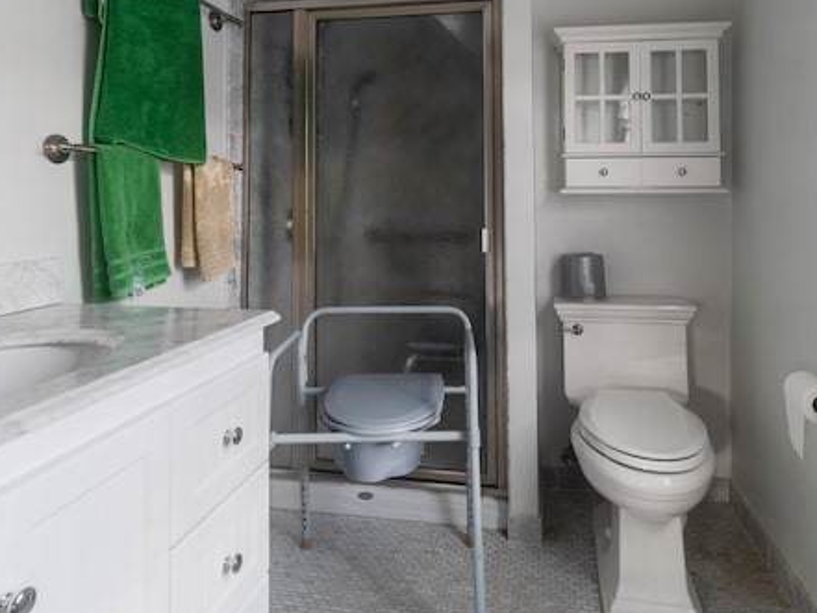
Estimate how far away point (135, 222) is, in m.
1.55
